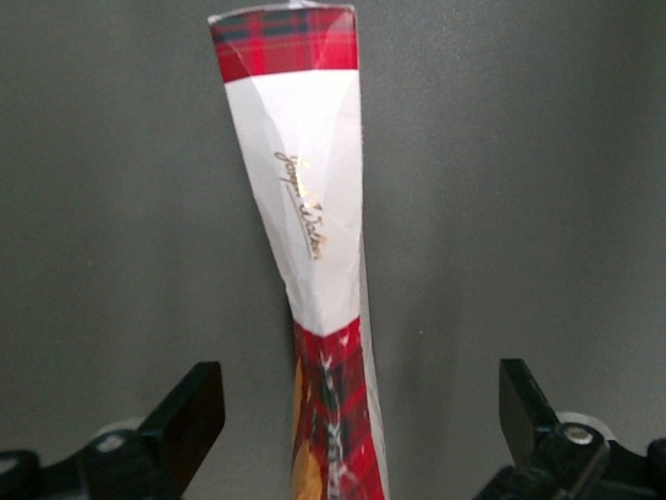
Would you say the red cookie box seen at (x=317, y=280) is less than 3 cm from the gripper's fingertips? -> no
